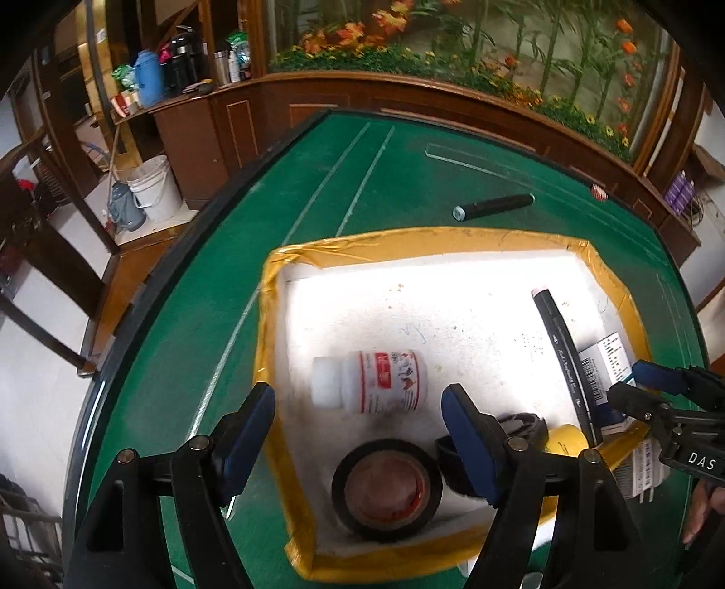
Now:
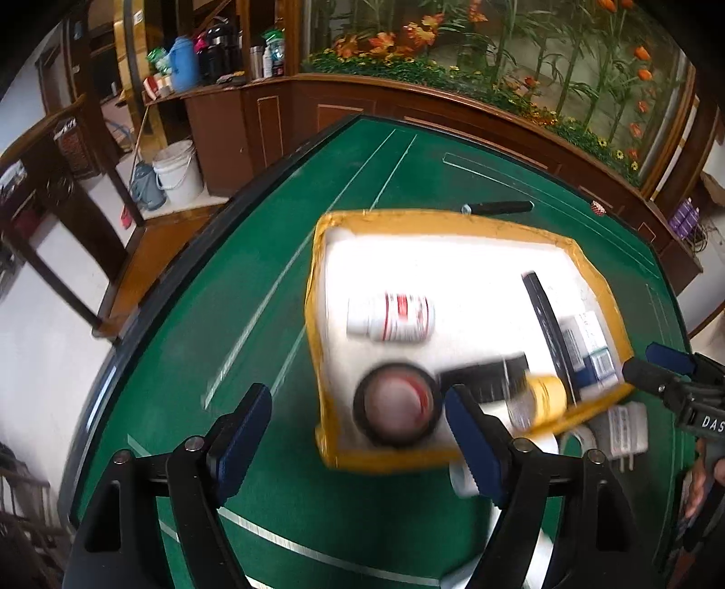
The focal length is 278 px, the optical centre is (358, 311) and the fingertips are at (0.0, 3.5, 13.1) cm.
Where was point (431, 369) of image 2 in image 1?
[425, 439]
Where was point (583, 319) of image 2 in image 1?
[606, 344]
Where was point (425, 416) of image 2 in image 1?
[422, 504]
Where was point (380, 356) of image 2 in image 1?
[362, 429]
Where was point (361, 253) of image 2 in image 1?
[330, 292]
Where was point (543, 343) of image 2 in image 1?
[561, 379]
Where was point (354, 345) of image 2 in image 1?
[328, 418]
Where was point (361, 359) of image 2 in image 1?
[338, 435]
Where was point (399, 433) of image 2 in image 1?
[390, 526]
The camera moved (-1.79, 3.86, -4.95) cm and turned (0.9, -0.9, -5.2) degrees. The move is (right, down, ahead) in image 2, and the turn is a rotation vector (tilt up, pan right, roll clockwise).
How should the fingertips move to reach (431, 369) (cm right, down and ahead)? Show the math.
Match in image 1: (425, 439)
Lens distortion: too large to triangulate
Depth ≈ 20.0 cm
Right of the camera ≈ 5.5 cm
Down from the camera ≈ 4.3 cm
Offset = (right, down, depth) - fingertips = (5.5, 4.3, 20.0) - (0.0, 3.5, 13.1) = (5.5, 0.8, 6.9) cm
Is that point where the fingertips would close? no
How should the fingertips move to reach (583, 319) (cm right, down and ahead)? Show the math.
Match in image 1: (606, 344)
Lens distortion: too large to triangulate
Depth ≈ 19.4 cm
Right of the camera ≈ 20.7 cm
Down from the camera ≈ 0.7 cm
Offset = (right, down, depth) - fingertips = (20.7, 0.7, 19.4) - (0.0, 3.5, 13.1) = (20.7, -2.8, 6.3) cm
Is that point where the fingertips would close? no
